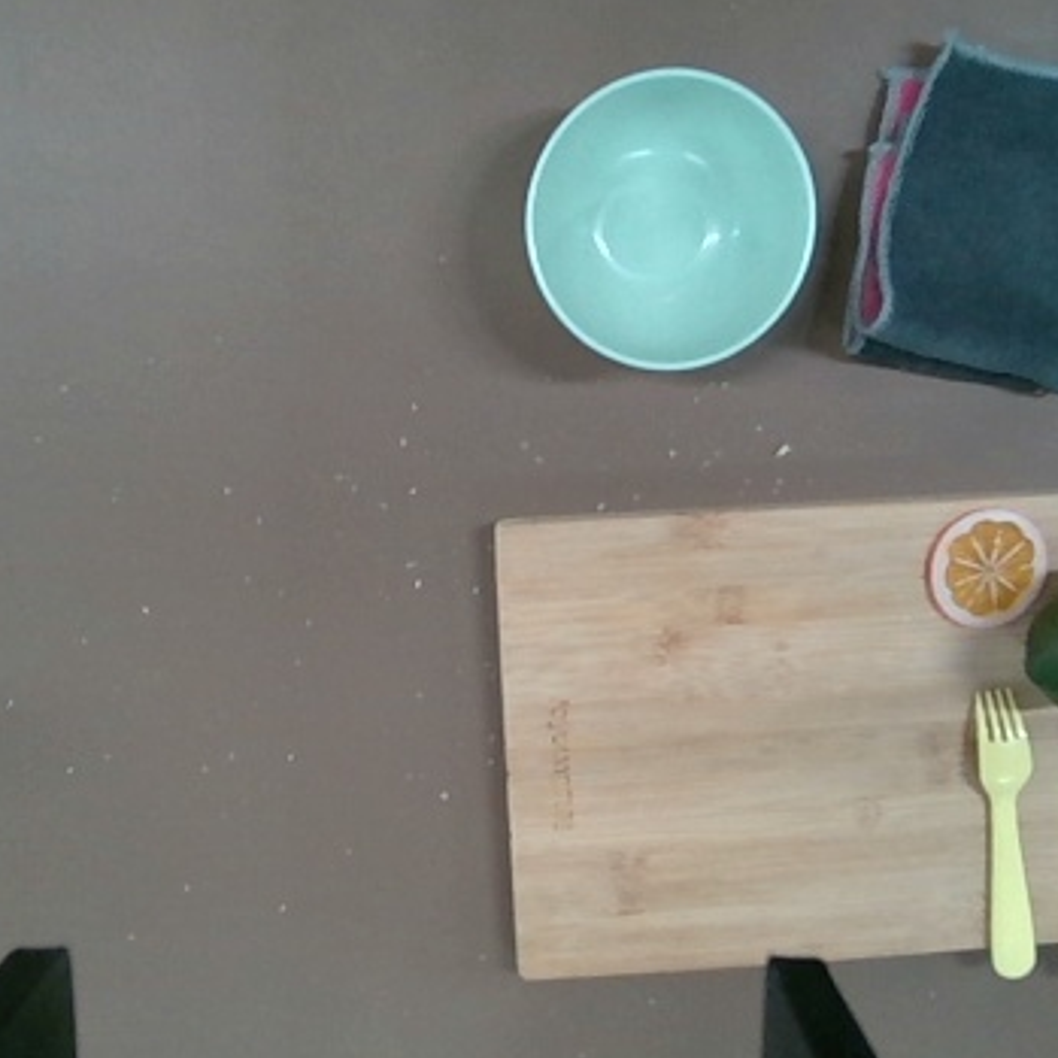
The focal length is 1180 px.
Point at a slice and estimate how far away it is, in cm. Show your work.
Position in the image: (989, 559)
Endpoints: (986, 510), (986, 626)
Apparent size = 626 - 510 = 116 px
Actual size ≈ 5.6 cm
Depth = focal length × actual size / apparent size = 1180 × 5.6 / 116 = 57.0 cm
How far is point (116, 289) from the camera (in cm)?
53.4
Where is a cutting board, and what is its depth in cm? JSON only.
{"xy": [738, 689], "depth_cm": 56.9}
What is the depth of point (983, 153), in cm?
51.6
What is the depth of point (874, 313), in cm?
51.1
